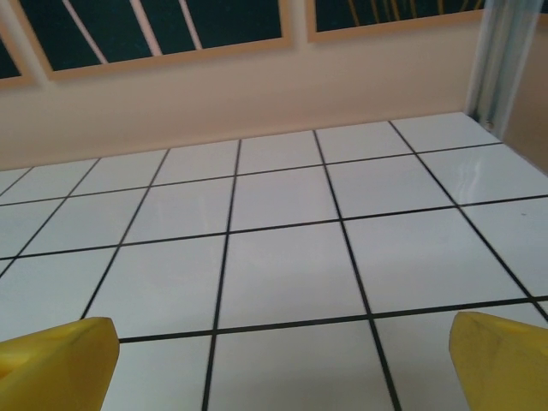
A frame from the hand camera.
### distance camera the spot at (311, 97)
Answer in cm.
I'd say 47.3 centimetres.

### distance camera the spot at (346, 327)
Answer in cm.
I'd say 20.9 centimetres.

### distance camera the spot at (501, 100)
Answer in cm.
I'd say 44.3 centimetres.

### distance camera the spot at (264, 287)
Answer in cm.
I'd say 24.3 centimetres.

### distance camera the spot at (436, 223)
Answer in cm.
I'd say 27.5 centimetres.

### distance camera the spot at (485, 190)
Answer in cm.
I'd say 30.1 centimetres.

